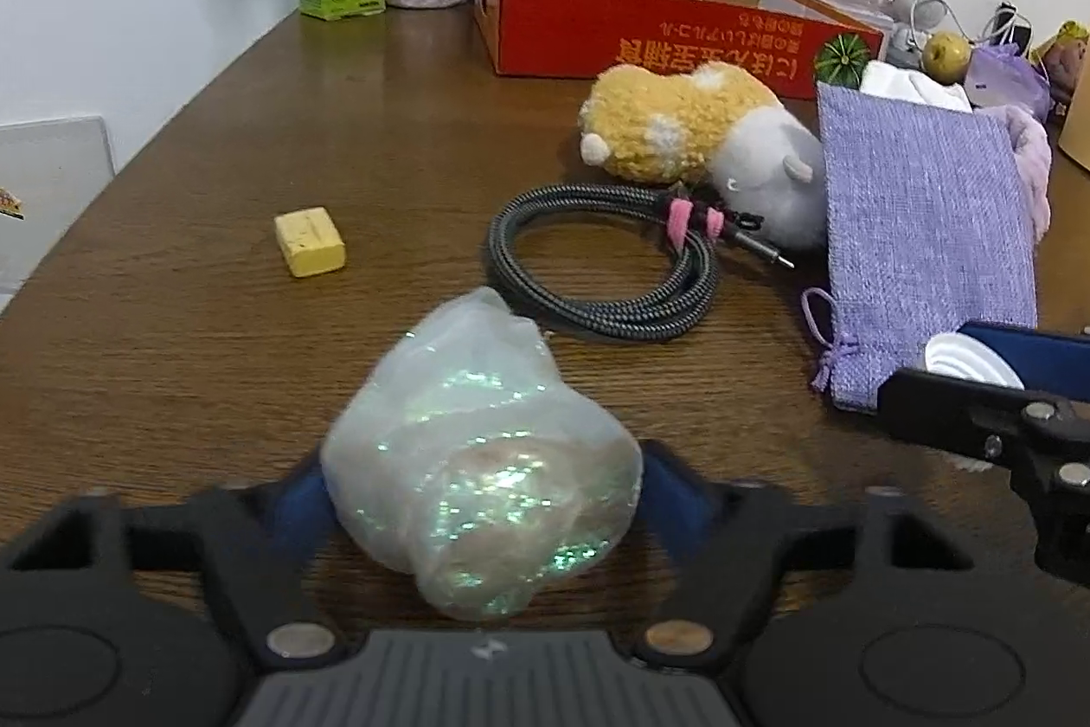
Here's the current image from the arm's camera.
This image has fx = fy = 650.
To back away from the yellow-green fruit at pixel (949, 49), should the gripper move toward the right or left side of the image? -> left
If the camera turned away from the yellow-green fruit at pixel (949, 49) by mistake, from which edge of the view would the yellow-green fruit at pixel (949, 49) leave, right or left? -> right
